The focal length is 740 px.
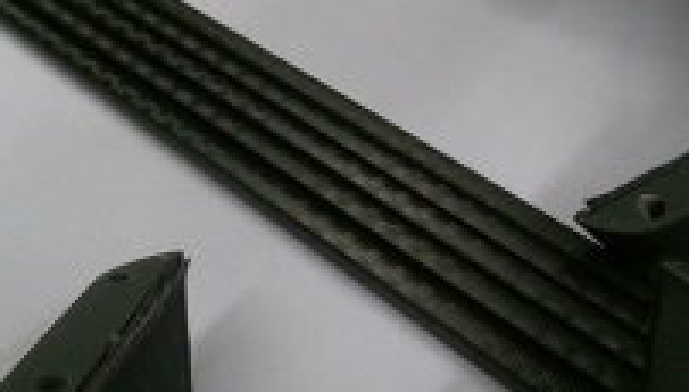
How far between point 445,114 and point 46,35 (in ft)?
0.248

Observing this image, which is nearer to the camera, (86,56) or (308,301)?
(308,301)

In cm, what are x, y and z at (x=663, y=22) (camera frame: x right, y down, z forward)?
(6.9, -3.7, 16.2)

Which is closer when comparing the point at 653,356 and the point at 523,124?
the point at 653,356

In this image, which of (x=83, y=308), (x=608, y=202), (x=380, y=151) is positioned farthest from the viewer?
(x=380, y=151)

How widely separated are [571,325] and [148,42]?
91 millimetres

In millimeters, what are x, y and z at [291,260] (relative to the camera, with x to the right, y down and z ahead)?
(-8, 11, 120)

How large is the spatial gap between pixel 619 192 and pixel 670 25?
7.1 cm

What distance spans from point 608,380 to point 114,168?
87 mm

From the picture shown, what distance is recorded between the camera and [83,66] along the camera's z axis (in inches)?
5.42

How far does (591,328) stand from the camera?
112 mm

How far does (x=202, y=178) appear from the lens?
12.8cm

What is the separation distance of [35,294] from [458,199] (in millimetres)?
69

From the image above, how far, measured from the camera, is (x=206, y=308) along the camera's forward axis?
4.48 inches

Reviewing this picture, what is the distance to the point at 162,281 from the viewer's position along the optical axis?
86mm

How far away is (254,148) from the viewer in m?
0.128

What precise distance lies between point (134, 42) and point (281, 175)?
0.131 ft

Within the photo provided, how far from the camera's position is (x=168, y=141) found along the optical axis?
13.1cm

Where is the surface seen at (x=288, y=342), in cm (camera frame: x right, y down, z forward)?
(-0.9, 2.2, 11.2)

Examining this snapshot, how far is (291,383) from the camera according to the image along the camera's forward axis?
0.108 m

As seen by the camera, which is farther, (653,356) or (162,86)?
(162,86)

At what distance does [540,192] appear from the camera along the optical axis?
13.3cm

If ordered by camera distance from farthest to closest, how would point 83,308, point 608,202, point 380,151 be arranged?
point 380,151 > point 608,202 > point 83,308
